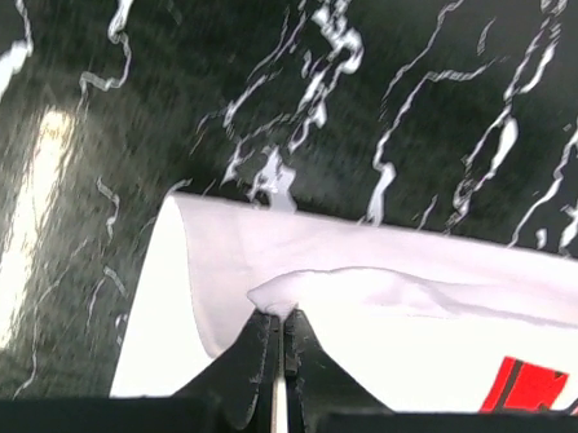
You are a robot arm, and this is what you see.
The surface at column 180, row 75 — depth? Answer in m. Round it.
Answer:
Depth: 0.22 meters.
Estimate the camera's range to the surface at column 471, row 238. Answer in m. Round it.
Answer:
Close to 0.28 meters.
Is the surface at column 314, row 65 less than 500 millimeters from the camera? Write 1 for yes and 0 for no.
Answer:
1
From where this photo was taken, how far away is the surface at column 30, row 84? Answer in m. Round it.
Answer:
Depth: 0.21 meters.
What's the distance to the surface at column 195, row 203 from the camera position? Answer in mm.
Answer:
It's 237 millimeters away.
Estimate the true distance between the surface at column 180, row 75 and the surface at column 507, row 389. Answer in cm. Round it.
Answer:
I'd say 26 centimeters.
